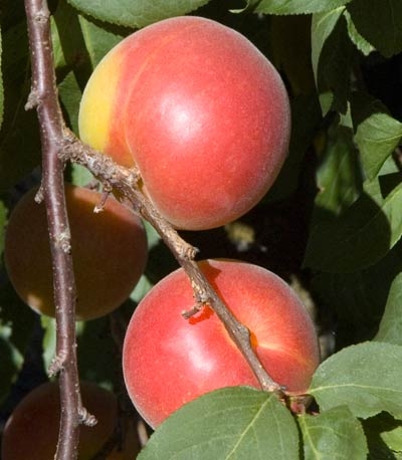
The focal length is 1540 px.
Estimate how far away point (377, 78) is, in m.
0.624
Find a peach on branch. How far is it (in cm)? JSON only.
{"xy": [190, 119], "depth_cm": 44.1}
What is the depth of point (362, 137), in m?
0.520
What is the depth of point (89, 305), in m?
0.544
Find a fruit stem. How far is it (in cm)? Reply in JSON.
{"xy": [172, 242], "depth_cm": 43.9}
